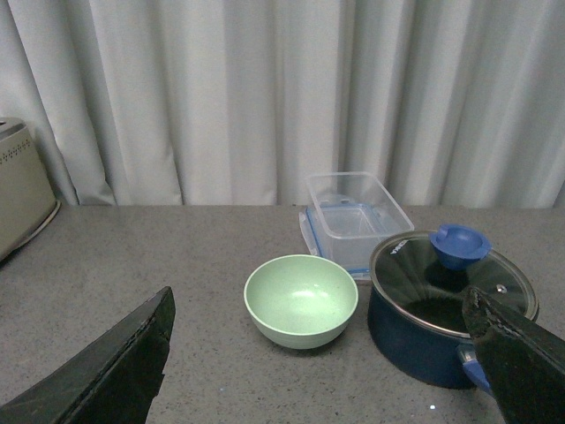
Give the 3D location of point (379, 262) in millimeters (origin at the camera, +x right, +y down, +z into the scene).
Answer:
(112, 54, 408)

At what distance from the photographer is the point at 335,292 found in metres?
0.454

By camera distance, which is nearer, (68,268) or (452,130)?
(68,268)

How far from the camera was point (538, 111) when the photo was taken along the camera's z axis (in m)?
0.632

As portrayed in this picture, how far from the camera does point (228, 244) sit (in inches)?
23.58

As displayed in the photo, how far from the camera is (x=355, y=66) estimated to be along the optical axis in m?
0.615

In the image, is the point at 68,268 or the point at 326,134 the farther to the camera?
the point at 326,134

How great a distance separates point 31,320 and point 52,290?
5.7 centimetres

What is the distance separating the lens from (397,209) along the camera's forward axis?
1.857ft

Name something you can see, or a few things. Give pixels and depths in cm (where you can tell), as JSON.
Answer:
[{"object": "green bowl", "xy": [301, 301], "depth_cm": 46.5}, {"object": "glass lid", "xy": [446, 305]}]

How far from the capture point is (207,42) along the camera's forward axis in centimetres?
55.4

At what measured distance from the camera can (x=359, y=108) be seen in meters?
0.646

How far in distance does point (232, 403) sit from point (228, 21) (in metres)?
0.523

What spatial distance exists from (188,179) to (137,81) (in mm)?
196

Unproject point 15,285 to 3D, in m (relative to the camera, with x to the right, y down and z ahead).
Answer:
(-0.392, 0.102, 0.510)

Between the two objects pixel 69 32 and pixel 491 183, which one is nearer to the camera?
pixel 69 32

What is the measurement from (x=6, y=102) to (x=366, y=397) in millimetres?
720

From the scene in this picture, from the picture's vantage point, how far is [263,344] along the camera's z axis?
0.417 m
